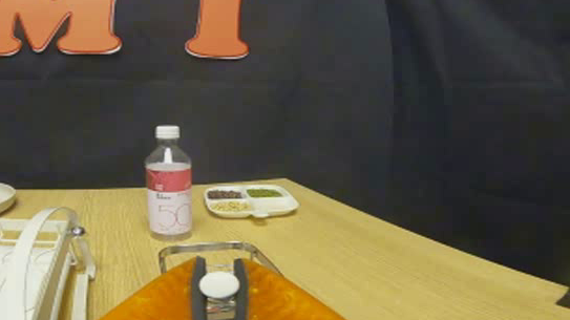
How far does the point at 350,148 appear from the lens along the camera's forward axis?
0.959 meters

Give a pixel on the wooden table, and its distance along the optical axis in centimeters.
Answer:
(421,278), 37.2 centimeters

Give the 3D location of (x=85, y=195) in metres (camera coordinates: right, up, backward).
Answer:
(-0.386, -0.086, -0.590)

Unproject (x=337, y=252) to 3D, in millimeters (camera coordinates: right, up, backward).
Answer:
(74, -140, -443)

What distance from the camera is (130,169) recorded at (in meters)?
0.716

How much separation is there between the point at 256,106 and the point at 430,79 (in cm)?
49.5

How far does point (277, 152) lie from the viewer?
86.9cm

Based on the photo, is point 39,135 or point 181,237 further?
point 39,135

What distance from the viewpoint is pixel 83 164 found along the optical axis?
66.6 cm

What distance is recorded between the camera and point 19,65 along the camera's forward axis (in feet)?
1.826

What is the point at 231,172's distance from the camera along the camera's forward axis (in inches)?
32.49

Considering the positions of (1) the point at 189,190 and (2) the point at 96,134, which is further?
(2) the point at 96,134

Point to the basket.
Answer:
(217, 247)

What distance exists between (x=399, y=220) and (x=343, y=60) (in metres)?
0.565

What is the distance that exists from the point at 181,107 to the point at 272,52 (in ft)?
0.907

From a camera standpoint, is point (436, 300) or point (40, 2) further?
point (40, 2)

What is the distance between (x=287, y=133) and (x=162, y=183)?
1.624 ft

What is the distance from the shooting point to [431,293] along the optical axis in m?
0.335

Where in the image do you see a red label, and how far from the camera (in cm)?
[167,183], 41.6 cm

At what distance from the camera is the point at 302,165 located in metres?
0.906

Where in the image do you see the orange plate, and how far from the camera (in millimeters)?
(143, 314), 90 millimeters
